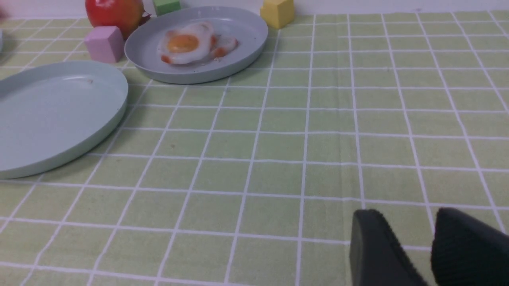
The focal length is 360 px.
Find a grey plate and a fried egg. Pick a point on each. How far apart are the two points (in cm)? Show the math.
Grey plate: at (237, 23), depth: about 52.1 cm
Fried egg: at (188, 42), depth: about 46.3 cm
Difference across the image: about 7.4 cm
Depth difference = 52.1 - 46.3 = 5.8 cm
Distance = sqrt(difference across the image^2 + depth difference^2) = sqrt(7.4^2 + 5.8^2) = 9.4 cm
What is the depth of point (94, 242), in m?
0.278
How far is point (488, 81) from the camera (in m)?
0.387
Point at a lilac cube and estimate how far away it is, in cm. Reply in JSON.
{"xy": [103, 39], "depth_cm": 46.0}
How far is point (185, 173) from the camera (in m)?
0.324
